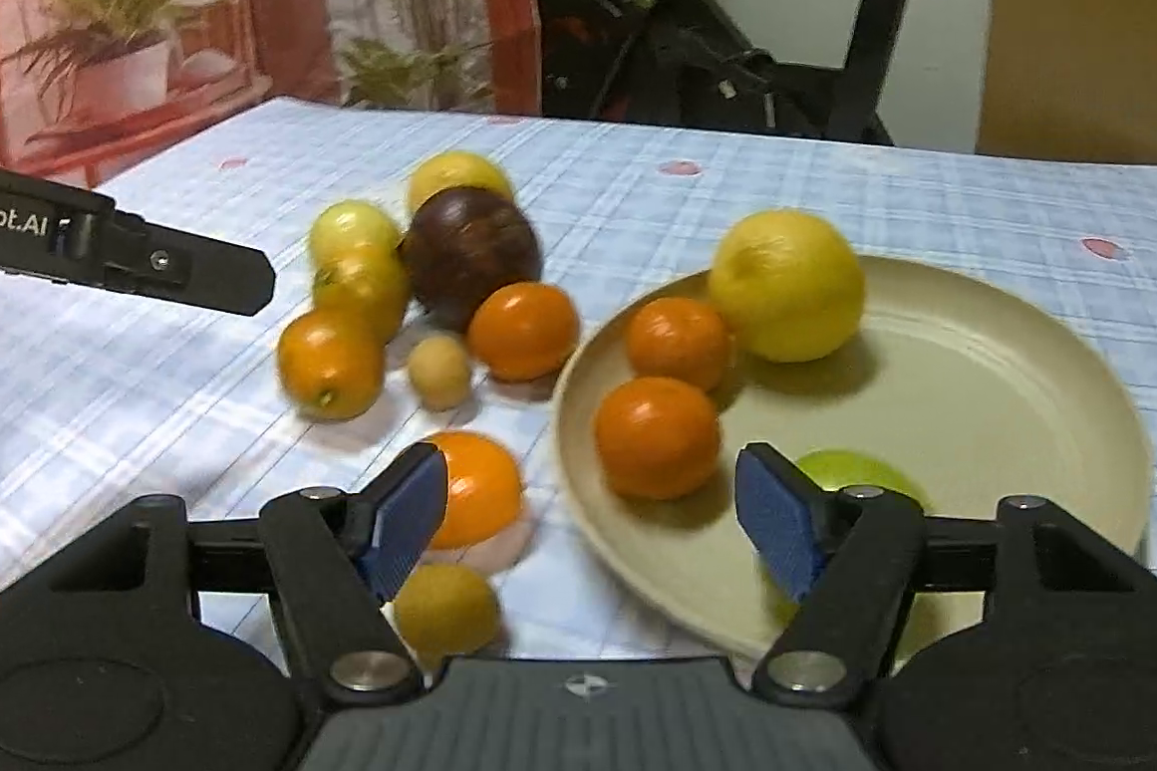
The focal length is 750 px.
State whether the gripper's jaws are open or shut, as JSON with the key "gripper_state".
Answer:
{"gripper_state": "open"}
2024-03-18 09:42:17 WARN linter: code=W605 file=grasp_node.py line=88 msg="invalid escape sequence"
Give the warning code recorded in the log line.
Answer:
The warning code in the log line is W605.
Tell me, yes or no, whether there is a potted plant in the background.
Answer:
Yes, a potted plant is visible in the background at the upper left.
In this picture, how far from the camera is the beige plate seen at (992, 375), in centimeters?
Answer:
25.0 cm
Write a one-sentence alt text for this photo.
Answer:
A black robotic gripper reaches over a table with a checked cloth, where assorted round fruits sit on and beside a plate.
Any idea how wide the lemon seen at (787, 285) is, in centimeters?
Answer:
5.1 cm
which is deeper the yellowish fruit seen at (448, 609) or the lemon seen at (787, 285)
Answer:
the lemon
